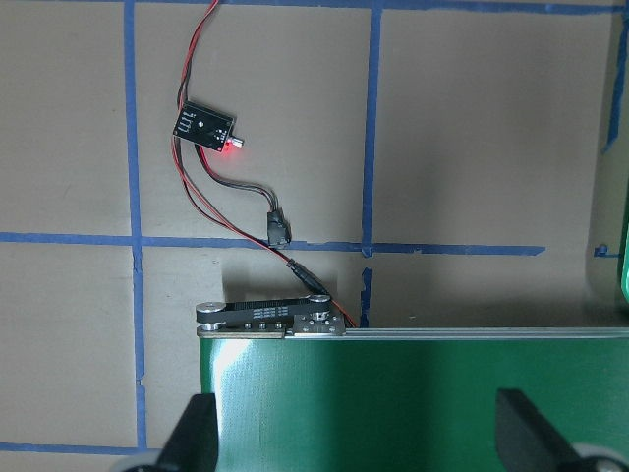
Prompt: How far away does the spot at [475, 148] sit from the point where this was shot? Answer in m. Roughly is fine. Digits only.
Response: 0.46

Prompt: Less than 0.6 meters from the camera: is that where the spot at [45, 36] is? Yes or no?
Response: yes

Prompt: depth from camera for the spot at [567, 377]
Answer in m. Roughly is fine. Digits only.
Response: 0.42

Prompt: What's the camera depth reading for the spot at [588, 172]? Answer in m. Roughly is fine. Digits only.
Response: 0.47

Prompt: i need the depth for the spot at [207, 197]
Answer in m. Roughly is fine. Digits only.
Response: 0.47

